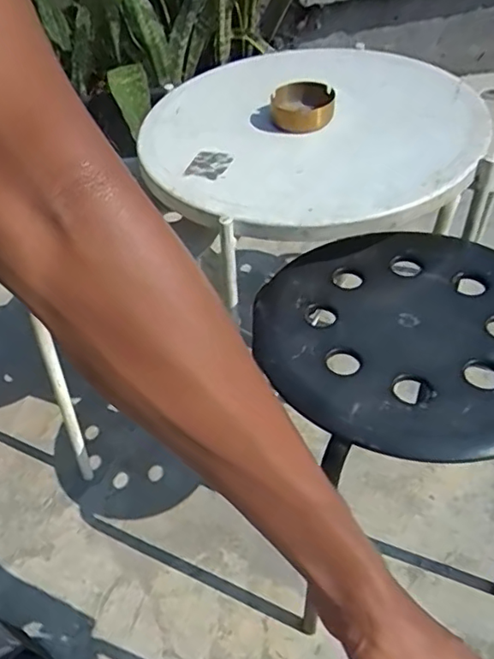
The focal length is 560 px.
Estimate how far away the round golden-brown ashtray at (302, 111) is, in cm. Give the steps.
Edges: (269, 107), (334, 107)
True span ≈ 8.3 cm
Span in the image = 334 − 269 = 65 px
Distance = focal length × true span ÷ span in the image = 560 × 8.3 ÷ 65 = 71.5 cm
